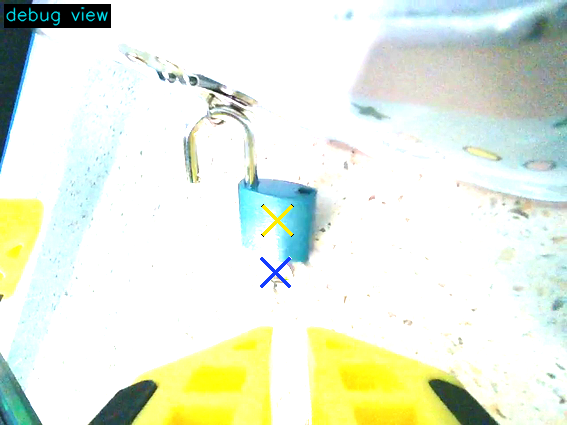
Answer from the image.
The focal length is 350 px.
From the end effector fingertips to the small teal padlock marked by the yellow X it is 0.036 meters.
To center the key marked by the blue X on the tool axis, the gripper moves 0.005 meters left and 0.001 meters up.
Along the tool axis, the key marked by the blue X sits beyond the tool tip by 0.032 meters.
